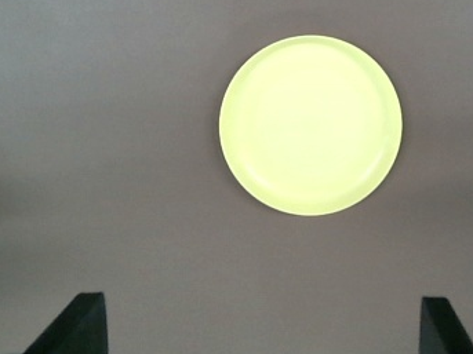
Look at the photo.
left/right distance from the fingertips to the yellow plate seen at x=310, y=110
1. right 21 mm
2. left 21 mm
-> 1.
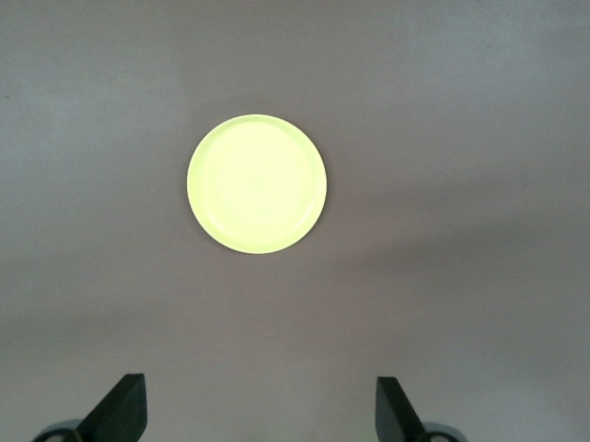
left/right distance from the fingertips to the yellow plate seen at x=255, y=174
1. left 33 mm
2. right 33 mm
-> 1.
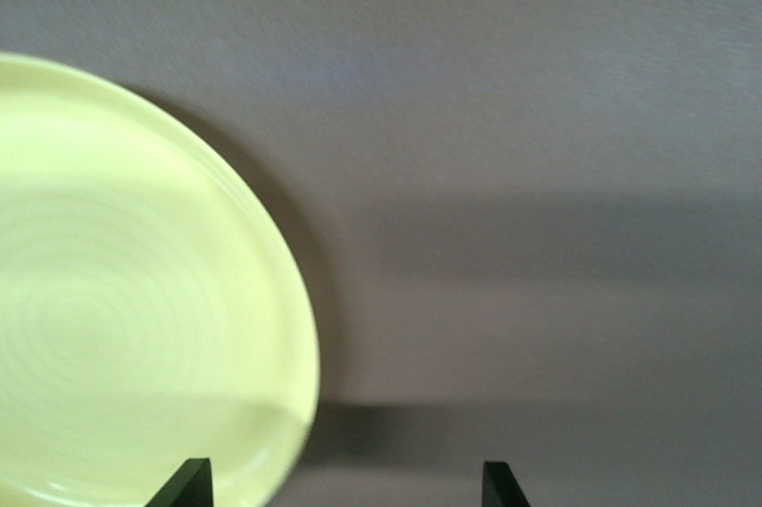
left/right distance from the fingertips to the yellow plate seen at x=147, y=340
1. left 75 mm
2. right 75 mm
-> 1.
